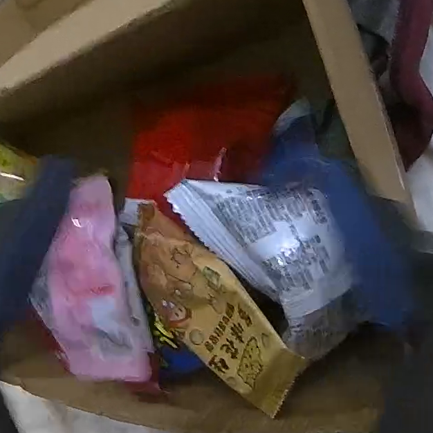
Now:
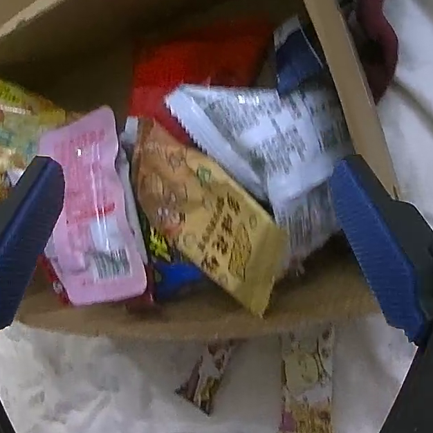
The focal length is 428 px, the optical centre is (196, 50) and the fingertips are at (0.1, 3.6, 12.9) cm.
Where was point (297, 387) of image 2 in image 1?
out of view
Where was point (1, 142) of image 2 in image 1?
out of view
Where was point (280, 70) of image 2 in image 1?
[299, 160]
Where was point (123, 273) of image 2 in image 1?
[126, 356]
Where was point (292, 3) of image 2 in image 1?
[313, 65]
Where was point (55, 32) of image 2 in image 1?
[49, 92]
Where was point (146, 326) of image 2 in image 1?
[152, 410]
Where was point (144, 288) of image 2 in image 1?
[149, 375]
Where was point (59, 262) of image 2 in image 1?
[59, 333]
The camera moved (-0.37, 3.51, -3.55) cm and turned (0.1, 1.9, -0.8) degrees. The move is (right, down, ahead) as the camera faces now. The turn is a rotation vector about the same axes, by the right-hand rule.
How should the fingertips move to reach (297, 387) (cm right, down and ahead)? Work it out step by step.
Match in image 1: out of view, so can't triangulate
Depth ≈ 18.6 cm
Right of the camera ≈ 5.8 cm
Down from the camera ≈ 19.6 cm
Offset = (right, down, depth) - fingertips = (5.8, 19.6, 18.6) - (0.1, 3.6, 12.9) = (5.7, 16.0, 5.7) cm
Between the fingers? no
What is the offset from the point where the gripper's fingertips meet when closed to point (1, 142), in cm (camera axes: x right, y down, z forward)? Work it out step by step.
Match in image 1: out of view, so can't triangulate
Depth ≈ 26.2 cm
Right of the camera ≈ -13.2 cm
Down from the camera ≈ 6.2 cm
Offset = (right, down, depth) - fingertips = (-13.2, 6.2, 26.2) - (0.1, 3.6, 12.9) = (-13.3, 2.6, 13.3) cm
Between the fingers? no
